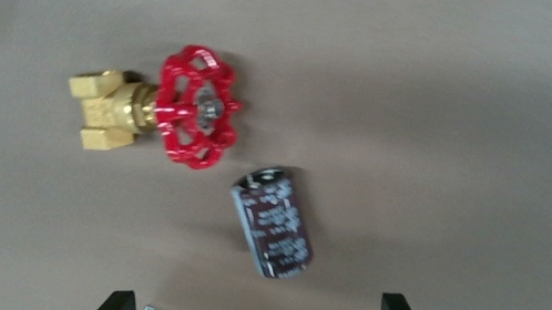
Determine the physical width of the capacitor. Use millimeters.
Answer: approx. 28 millimeters
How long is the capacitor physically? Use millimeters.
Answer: approx. 53 millimeters
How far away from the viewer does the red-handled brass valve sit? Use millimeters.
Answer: approx. 165 millimeters
